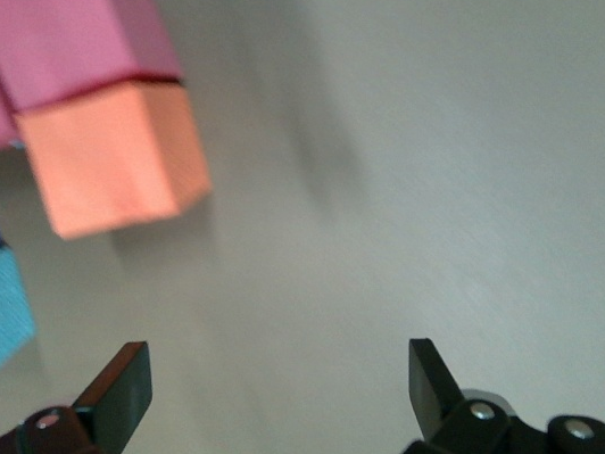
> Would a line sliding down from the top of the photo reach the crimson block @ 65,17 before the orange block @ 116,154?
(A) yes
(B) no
A
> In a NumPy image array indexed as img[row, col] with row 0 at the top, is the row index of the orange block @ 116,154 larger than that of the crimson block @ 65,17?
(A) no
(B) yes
B
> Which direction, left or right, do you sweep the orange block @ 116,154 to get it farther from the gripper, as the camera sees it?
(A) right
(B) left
B
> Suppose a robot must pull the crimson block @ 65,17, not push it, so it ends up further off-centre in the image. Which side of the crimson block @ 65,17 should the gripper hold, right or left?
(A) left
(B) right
A
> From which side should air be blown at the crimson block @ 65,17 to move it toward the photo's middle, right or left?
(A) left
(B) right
A
